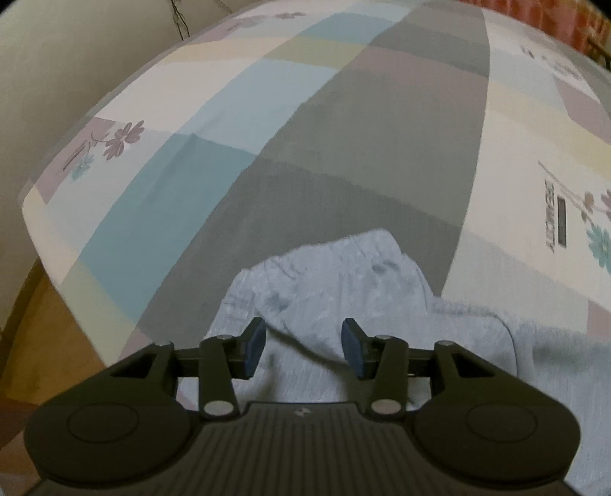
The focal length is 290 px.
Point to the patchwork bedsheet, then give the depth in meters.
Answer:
(343, 126), 0.313 meters

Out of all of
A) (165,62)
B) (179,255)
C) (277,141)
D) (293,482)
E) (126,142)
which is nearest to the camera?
(293,482)

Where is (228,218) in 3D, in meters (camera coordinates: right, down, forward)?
(-0.074, -0.039, 0.275)

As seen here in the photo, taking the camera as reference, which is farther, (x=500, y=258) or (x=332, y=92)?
(x=332, y=92)

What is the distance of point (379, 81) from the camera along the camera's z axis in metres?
0.356

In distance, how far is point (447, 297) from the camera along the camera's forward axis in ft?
0.673

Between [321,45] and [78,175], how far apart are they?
0.530m

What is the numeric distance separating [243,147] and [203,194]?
7.7 centimetres

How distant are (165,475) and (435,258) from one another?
23.6cm

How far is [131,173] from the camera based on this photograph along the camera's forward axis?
1.144 ft

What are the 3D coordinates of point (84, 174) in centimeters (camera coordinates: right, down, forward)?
(-40.0, -15.1, 38.8)

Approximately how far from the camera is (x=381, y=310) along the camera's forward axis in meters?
0.195

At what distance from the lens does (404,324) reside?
189 millimetres

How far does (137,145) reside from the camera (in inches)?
15.01

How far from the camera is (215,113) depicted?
14.70 inches

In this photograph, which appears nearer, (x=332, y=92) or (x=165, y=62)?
(x=332, y=92)

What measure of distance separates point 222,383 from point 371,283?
0.506 ft

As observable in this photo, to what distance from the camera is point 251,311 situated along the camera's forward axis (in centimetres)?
20.9
